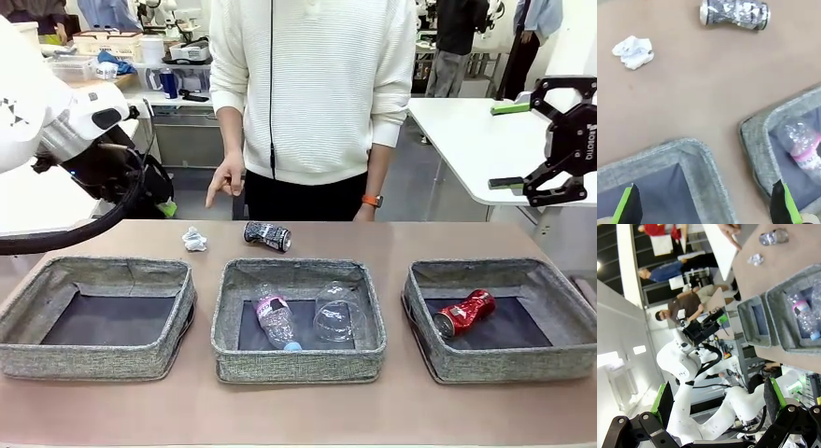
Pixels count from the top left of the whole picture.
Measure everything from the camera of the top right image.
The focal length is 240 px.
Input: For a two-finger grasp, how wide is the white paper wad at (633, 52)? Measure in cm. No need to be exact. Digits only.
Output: 6
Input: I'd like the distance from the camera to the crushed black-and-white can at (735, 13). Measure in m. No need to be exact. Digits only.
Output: 0.35
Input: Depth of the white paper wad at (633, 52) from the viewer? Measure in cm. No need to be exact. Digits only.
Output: 36
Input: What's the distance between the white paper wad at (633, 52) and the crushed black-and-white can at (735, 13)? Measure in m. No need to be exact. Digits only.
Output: 0.18
